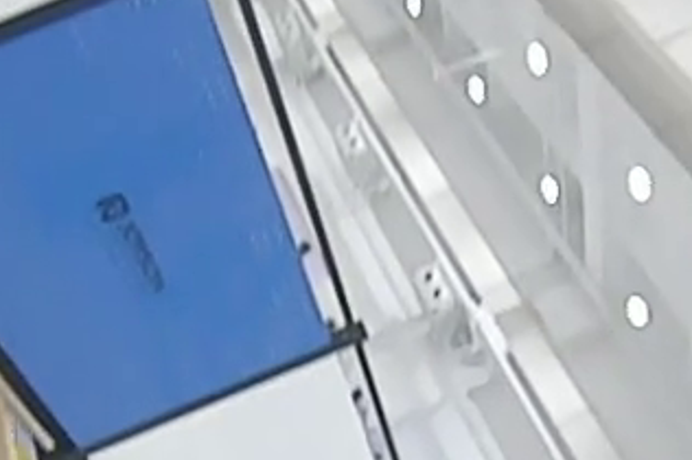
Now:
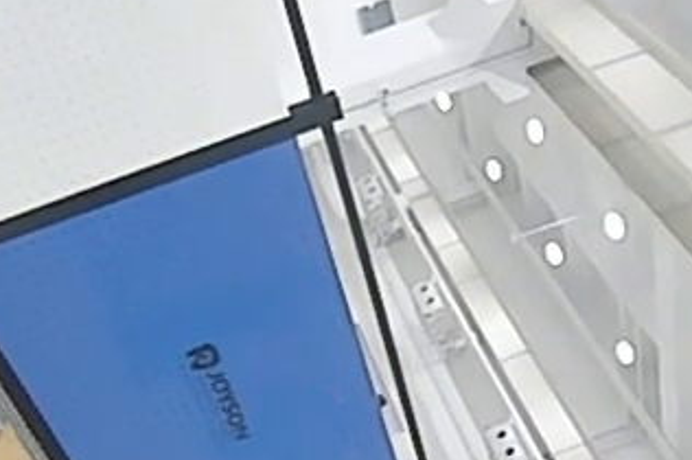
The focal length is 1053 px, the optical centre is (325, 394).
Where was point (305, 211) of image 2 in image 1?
[212, 50]
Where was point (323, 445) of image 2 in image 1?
[244, 294]
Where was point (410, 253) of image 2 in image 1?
[330, 92]
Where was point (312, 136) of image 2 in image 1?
out of view
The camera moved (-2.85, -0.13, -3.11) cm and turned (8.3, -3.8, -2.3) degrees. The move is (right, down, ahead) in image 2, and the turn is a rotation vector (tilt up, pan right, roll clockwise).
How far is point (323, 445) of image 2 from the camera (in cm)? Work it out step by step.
Same point in image 1: (244, 294)
Lens distortion: small
Without the rotation = (244, 294) rotated by (-8.3, 3.8, 2.3) degrees = (315, 445)
Shift in x = 315 - 323 = -8 px, too small to triangulate
Estimated depth ≈ 327.2 cm
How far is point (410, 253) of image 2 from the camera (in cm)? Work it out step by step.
Same point in image 1: (330, 92)
Lens distortion: small
Without the rotation = (330, 92) rotated by (-8.3, 3.8, 2.3) degrees = (408, 253)
Shift in x = 408 - 410 = -2 px, too small to triangulate
Estimated depth ≈ 819.7 cm
